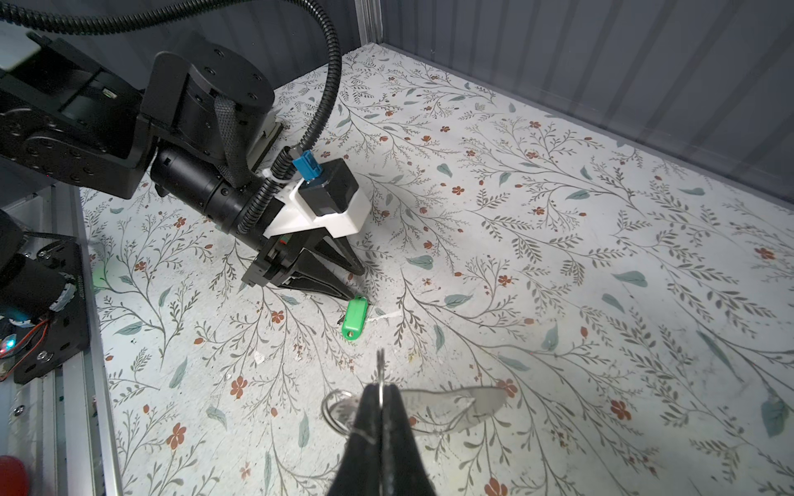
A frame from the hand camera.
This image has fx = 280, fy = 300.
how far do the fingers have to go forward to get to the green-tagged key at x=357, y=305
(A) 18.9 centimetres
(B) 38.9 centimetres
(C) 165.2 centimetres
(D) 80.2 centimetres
A

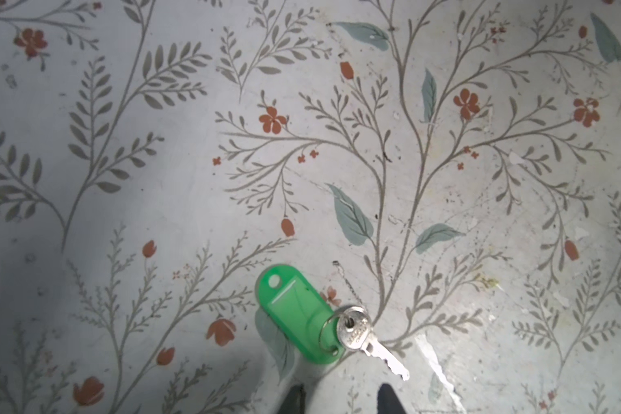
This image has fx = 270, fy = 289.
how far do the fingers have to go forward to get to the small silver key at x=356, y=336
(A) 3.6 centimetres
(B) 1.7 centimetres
A

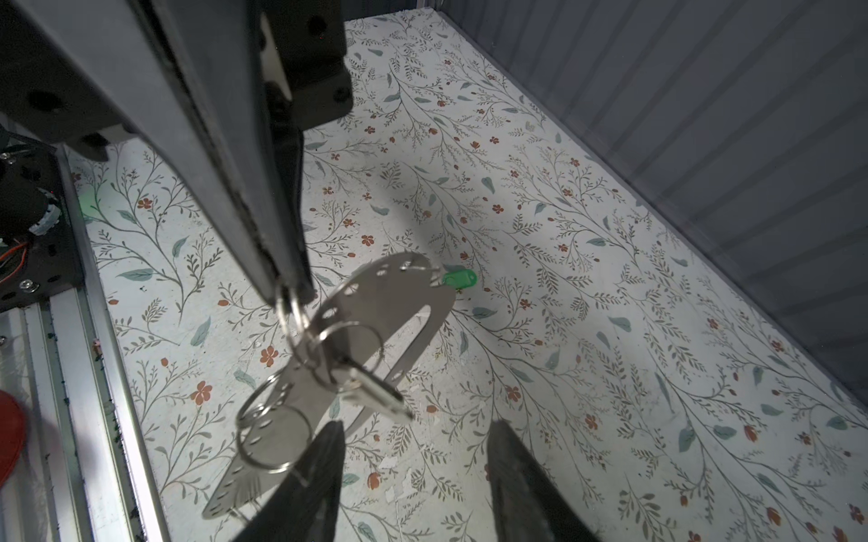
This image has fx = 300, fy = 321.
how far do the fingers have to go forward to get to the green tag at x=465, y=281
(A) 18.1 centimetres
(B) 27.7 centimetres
B

